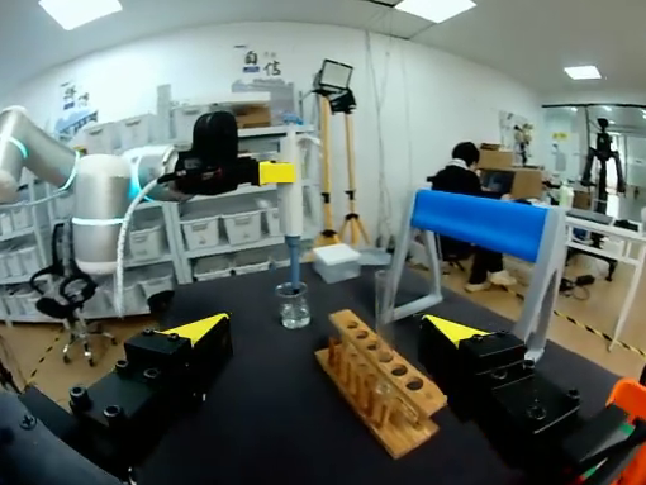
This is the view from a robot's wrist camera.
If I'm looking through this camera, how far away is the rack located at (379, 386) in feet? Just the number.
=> 1.0
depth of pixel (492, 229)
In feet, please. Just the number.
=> 1.0
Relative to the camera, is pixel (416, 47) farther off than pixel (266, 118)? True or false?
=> True.
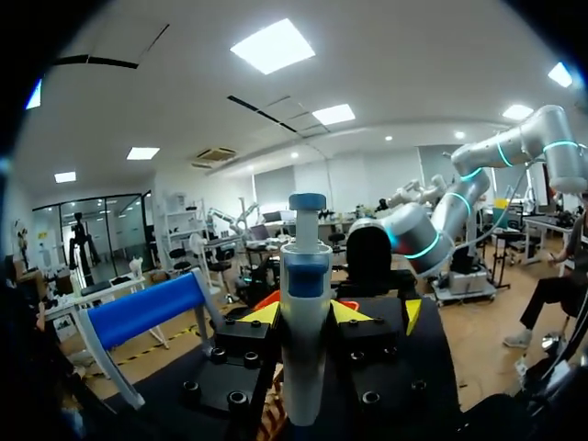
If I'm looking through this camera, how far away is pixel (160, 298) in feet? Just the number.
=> 0.9
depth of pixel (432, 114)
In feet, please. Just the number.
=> 8.0
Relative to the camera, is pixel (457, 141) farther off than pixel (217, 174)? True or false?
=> False.
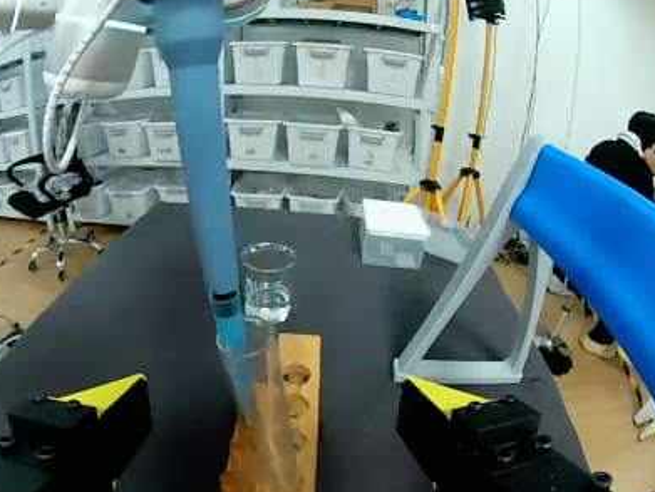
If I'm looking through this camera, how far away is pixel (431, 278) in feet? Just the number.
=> 1.8
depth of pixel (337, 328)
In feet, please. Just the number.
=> 1.4
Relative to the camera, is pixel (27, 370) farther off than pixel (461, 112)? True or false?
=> False.
